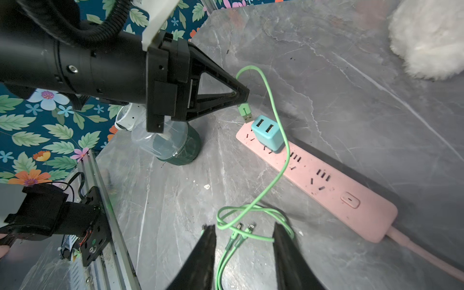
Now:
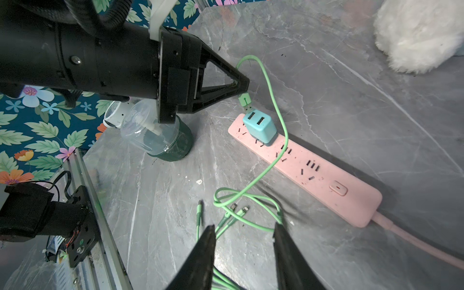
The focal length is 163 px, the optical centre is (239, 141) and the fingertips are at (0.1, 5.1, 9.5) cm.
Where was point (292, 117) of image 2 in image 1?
[301, 123]
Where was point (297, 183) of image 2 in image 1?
[306, 192]
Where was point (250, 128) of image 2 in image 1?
[258, 135]
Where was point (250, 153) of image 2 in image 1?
[258, 159]
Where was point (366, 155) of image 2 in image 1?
[379, 165]
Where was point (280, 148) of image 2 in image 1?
[289, 155]
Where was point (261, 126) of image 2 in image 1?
[270, 134]
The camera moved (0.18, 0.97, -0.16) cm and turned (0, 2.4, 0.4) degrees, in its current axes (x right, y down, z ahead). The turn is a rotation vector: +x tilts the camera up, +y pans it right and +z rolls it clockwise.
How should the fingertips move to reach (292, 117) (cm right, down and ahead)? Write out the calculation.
In image 1: (301, 123)
Lens distortion: small
With the camera's turn undone = (301, 123) rotated by (0, -2.4, -0.4) degrees = (293, 123)
Parallax in y = 123 - 117 = 6 px, too small to triangulate
Estimated depth ~ 28.8 cm
Right of the camera ~ 9.4 cm
Down from the camera ~ -3.9 cm
From the fingertips = (right, down, depth) - fingertips = (9.4, -3.9, 28.8) - (0.1, 5.1, 9.5) = (9.3, -9.0, 19.3) cm
If I closed now, would that point be between the fingertips? no
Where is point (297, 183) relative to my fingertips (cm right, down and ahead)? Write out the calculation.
In image 1: (306, 192)
Lens distortion: small
With the camera's turn undone = (306, 192) rotated by (0, -2.4, -0.4) degrees = (298, 191)
Parallax in y = 191 - 183 = 8 px, too small to triangulate
Estimated depth ~ 21.3 cm
Right of the camera ~ 7.6 cm
Down from the camera ~ 5.1 cm
From the fingertips = (right, down, depth) - fingertips = (7.6, 5.1, 21.3) - (0.1, 5.1, 9.5) = (7.5, 0.0, 11.8) cm
If I closed now, would that point be between the fingertips? no
